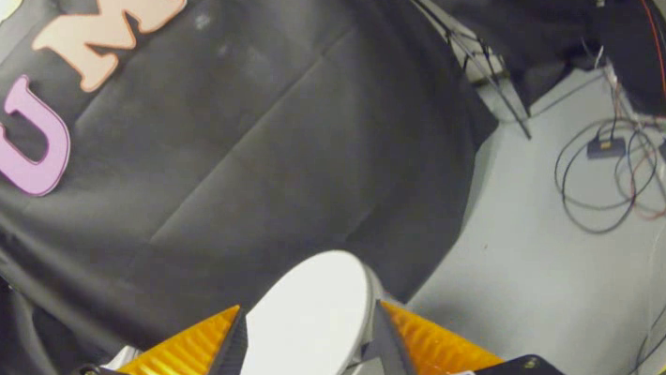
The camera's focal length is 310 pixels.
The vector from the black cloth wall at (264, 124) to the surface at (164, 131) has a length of 9.6in.
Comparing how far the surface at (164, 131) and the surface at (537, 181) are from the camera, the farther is the surface at (537, 181).
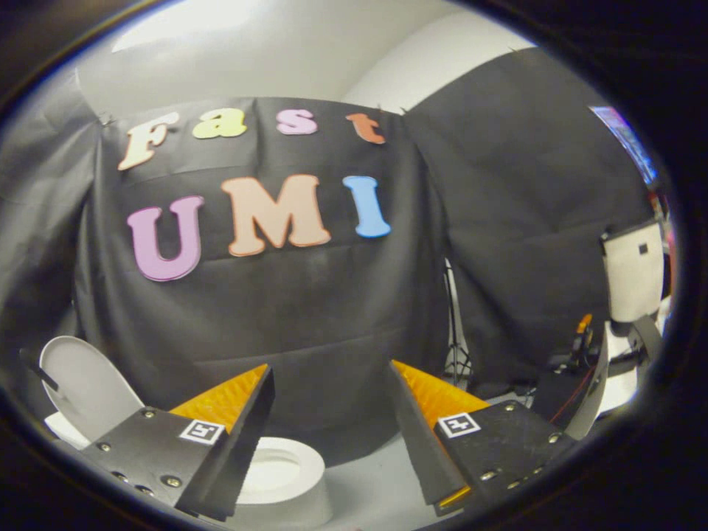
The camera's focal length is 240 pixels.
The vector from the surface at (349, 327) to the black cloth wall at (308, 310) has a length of 6.4in.
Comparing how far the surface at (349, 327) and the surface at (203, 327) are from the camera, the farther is the surface at (349, 327).
